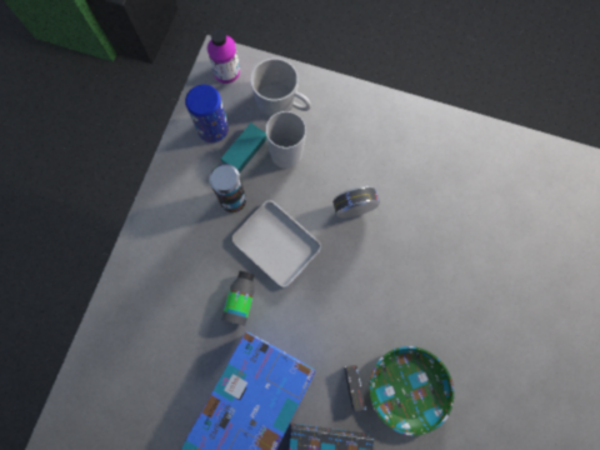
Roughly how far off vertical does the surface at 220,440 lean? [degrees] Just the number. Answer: 90
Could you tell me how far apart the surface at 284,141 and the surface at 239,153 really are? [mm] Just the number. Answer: 100
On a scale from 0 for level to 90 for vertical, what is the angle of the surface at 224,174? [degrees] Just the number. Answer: 0
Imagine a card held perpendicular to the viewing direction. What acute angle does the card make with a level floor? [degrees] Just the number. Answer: 14
